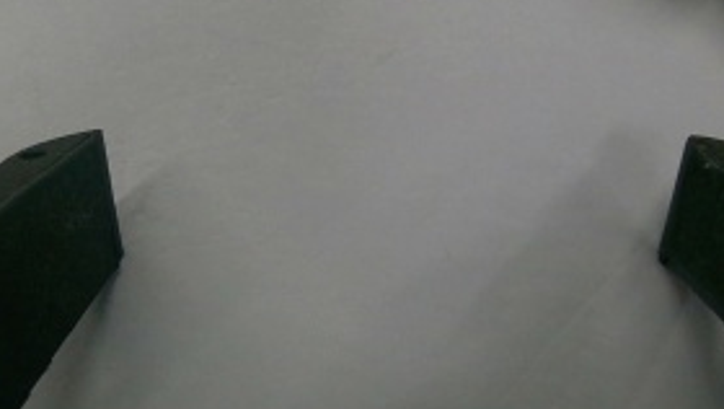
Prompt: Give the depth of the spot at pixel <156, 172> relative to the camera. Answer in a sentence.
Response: The spot at pixel <156, 172> sits about 0.103 metres away.

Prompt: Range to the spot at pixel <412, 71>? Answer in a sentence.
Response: I'd say 0.112 metres.

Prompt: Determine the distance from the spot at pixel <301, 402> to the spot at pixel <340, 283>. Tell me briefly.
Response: Somewhere around 0.020 metres.

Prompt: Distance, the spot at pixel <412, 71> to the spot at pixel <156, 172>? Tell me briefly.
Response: Roughly 0.053 metres.

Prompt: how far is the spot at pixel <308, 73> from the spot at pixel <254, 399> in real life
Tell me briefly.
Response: 0.061 metres

